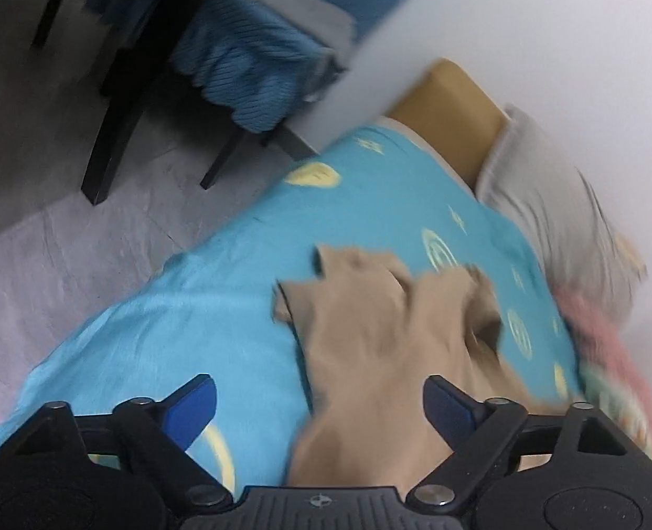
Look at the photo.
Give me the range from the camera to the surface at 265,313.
26.4 cm or so.
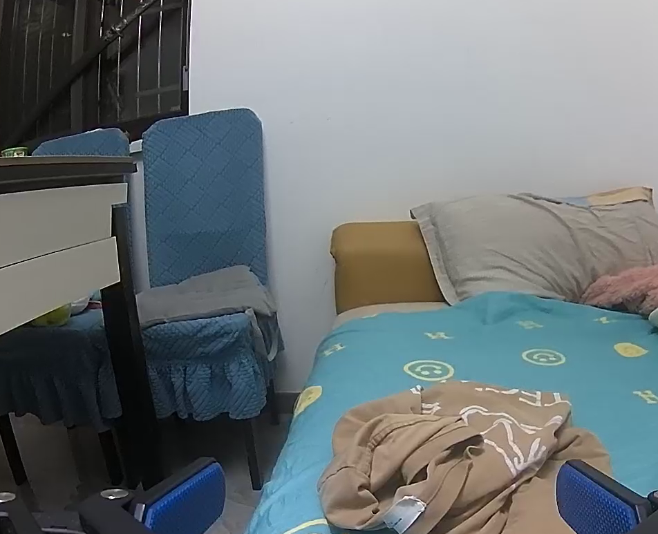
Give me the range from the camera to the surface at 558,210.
122.2 cm or so.
